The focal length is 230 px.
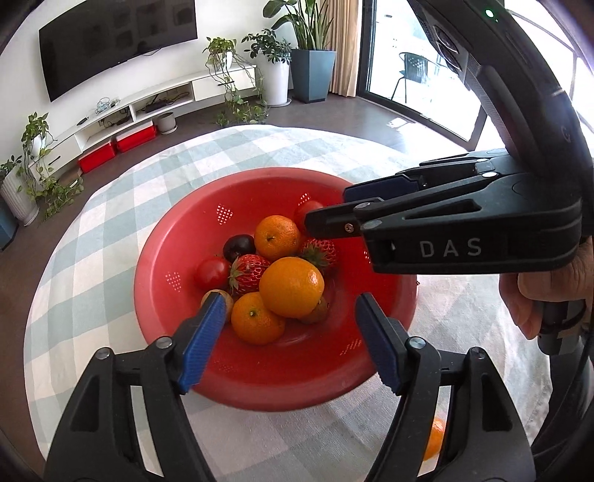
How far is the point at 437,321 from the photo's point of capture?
0.161 metres

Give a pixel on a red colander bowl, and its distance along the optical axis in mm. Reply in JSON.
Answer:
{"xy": [178, 237], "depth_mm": 169}

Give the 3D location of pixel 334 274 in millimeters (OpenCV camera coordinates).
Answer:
(37, 30, 186)

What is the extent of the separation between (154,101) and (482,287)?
217.6 centimetres

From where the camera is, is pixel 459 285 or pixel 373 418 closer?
pixel 373 418

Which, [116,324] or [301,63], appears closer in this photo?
[116,324]

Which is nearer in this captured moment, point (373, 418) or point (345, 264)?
point (373, 418)

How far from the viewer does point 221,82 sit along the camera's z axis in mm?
1403

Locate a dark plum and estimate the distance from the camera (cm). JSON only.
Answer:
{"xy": [238, 247], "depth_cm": 18.7}

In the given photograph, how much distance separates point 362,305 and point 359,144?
1.114 ft

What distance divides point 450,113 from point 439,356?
2.572 m

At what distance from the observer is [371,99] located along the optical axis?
2086mm

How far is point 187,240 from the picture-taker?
0.578 ft

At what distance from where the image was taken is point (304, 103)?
1.908 meters

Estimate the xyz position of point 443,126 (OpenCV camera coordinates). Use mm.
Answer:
(1412, -1024, 1578)

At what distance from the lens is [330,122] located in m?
1.594

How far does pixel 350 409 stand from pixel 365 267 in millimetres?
110

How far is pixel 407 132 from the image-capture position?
1569 mm

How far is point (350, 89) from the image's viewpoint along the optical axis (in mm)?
2032
